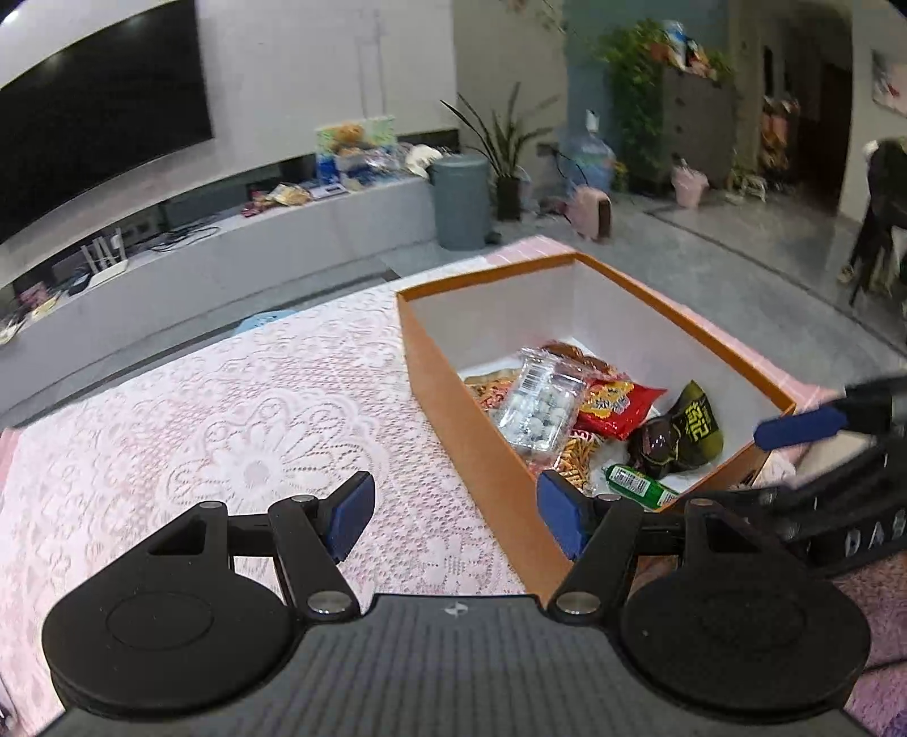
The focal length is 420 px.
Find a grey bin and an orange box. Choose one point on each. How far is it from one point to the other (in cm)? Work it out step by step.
Grey bin: at (458, 177), depth ≈ 157.5 cm
Orange box: at (467, 323), depth ≈ 43.5 cm
Difference in the image plane ≈ 75.4 cm
Depth difference = 157.5 - 43.5 = 114.0 cm
Distance = sqrt(difference in the image plane^2 + depth difference^2) = sqrt(75.4^2 + 114.0^2) = 136.7 cm
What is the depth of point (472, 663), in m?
0.049
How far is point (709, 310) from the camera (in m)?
1.318
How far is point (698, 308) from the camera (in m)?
1.333
